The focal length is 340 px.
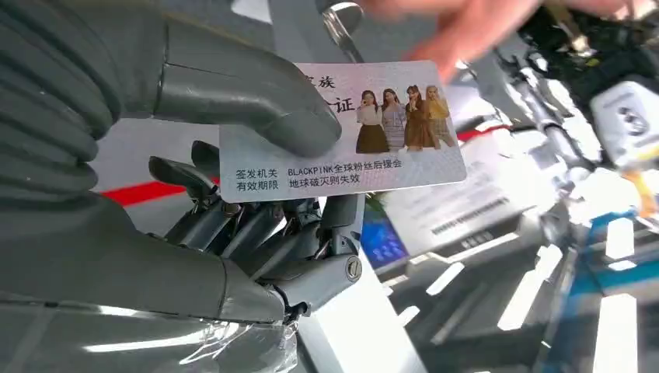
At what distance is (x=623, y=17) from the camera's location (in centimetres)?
138.7

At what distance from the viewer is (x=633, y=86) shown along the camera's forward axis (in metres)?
1.300

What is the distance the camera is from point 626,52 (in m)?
1.341

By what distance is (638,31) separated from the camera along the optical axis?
136.9 cm

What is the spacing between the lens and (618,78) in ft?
4.428
